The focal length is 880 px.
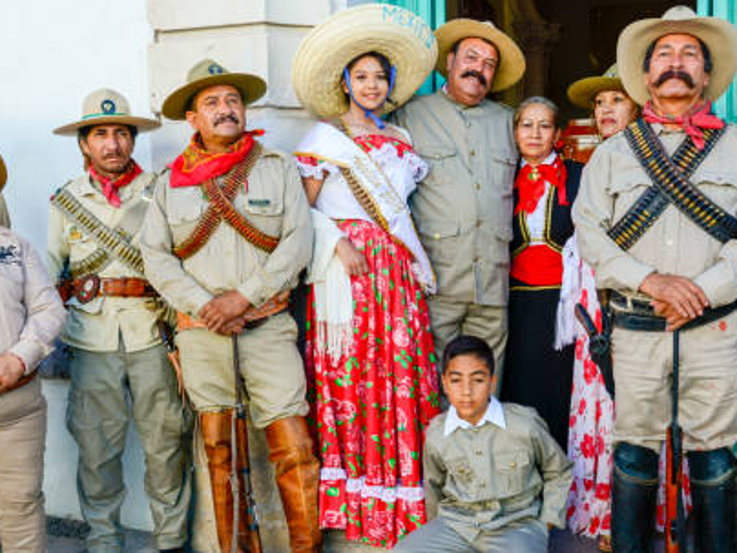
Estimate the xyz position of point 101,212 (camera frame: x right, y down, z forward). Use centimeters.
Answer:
(-120, -29, 403)

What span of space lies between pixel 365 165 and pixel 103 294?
1.33m

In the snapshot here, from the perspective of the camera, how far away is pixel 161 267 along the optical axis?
3670 mm

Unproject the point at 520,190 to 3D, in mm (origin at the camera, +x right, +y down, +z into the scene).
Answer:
(687, -387, 3976)

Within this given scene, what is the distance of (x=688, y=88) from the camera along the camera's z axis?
10.5ft

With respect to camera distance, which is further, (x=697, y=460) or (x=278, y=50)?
(x=278, y=50)

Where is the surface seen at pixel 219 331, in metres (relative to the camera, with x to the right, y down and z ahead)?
(-0.60, 0.22, 3.58)

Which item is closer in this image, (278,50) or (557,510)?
(557,510)

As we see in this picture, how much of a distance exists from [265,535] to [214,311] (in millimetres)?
1291

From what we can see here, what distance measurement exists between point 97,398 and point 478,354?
181cm

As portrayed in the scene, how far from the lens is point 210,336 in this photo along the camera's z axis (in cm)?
370

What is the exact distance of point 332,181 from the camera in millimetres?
3816

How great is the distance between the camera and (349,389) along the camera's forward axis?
380 cm

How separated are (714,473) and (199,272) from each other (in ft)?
7.06

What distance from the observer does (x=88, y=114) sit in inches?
161

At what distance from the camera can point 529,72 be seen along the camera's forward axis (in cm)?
957

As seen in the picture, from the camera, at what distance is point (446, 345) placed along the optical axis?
3.88 m

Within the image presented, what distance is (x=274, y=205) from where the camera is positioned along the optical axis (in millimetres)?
3699

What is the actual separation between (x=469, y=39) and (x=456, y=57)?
0.10 meters

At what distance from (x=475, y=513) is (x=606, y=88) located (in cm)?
196

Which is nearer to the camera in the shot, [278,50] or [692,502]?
[692,502]
